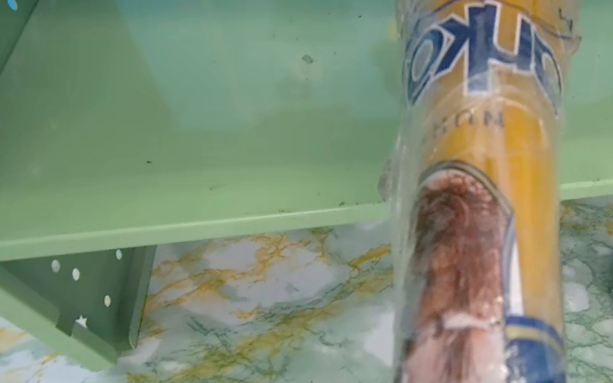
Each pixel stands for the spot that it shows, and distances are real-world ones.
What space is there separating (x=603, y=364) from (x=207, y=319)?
252mm

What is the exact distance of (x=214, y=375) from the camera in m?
0.300

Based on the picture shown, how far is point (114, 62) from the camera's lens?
0.894ft

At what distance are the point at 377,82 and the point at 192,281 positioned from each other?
0.181m

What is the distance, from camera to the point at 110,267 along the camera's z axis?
0.316 metres

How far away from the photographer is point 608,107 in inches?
8.11

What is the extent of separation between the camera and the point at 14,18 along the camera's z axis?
0.953 feet

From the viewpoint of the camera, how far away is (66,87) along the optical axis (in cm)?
26.5

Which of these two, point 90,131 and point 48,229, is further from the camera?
point 90,131

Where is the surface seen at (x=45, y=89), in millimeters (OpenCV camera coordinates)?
(-107, -41, 266)

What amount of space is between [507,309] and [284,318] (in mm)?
259

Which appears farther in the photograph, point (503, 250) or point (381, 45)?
point (381, 45)

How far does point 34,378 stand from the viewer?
32.2 centimetres

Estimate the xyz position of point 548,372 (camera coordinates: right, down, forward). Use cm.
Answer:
(3.4, 2.5, 5.9)

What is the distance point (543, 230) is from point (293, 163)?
0.153 m

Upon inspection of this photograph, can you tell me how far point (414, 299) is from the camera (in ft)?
0.234

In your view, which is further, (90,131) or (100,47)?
(100,47)

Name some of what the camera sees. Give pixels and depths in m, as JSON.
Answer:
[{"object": "green shelf", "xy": [212, 95], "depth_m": 0.249}, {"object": "blue-ended bag", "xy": [480, 146], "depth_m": 0.078}]
